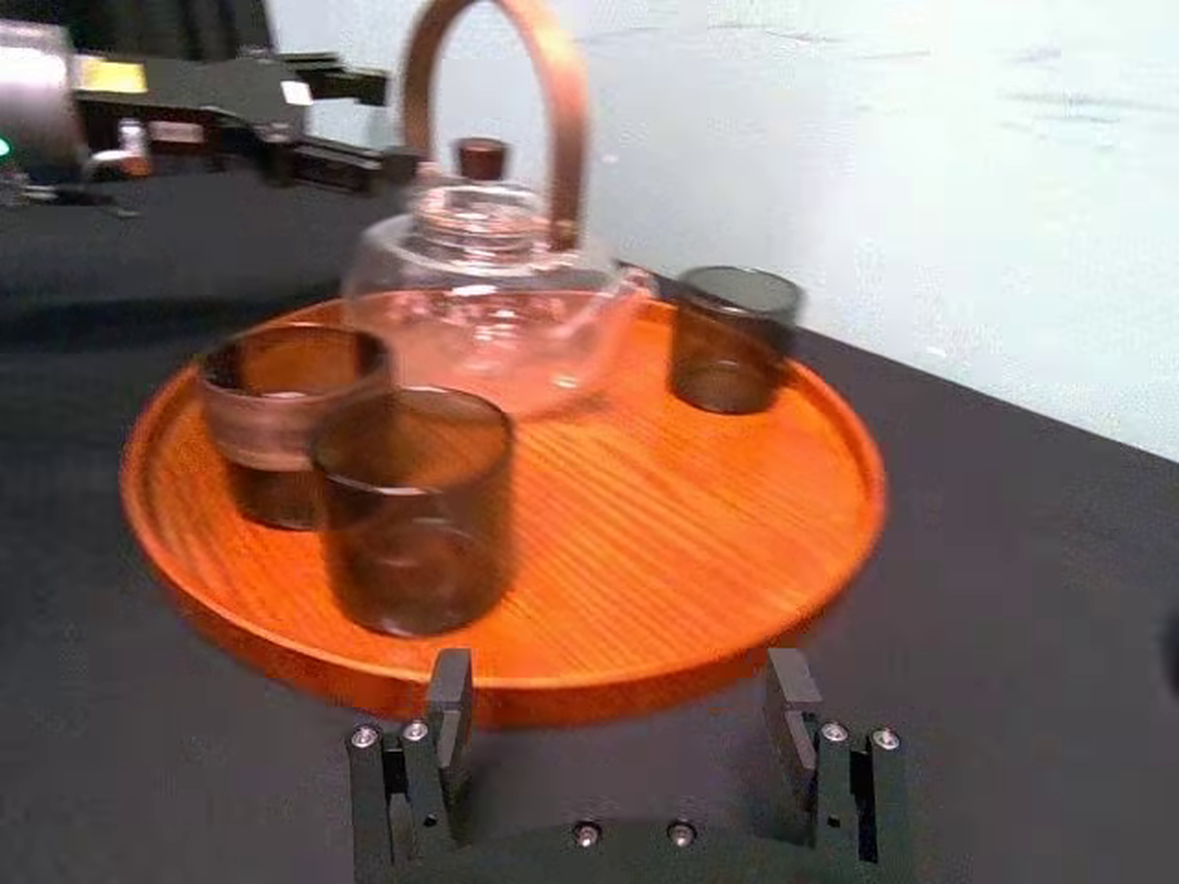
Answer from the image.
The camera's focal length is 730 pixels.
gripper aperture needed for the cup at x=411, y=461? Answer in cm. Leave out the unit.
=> 5.9
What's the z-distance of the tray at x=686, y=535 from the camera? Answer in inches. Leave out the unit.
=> 11.6
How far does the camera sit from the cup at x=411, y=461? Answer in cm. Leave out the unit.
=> 26.0
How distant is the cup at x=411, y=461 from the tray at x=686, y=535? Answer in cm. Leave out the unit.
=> 11.3
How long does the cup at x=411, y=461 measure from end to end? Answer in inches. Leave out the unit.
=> 3.4
